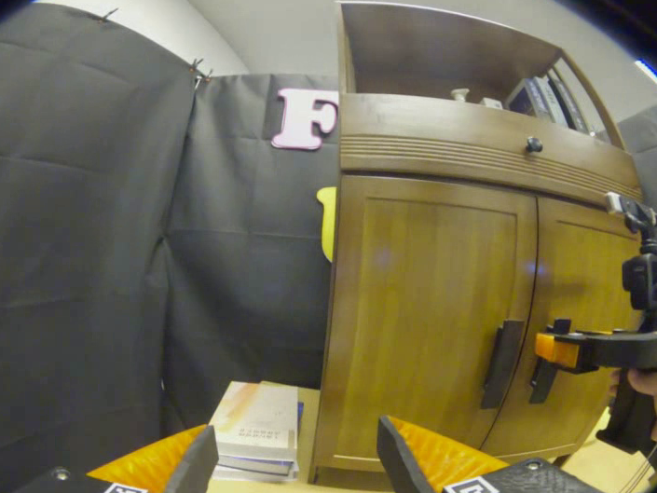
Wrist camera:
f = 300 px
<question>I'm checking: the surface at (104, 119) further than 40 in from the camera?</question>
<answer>no</answer>
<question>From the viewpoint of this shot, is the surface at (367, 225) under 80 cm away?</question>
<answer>yes</answer>
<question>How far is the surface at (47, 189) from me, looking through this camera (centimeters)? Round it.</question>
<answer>roughly 47 cm</answer>
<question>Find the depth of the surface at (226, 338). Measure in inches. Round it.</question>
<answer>roughly 36 in</answer>
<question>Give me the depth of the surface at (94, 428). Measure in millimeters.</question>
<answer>roughly 463 mm</answer>
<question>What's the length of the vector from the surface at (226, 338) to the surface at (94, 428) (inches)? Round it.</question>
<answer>roughly 22 in</answer>
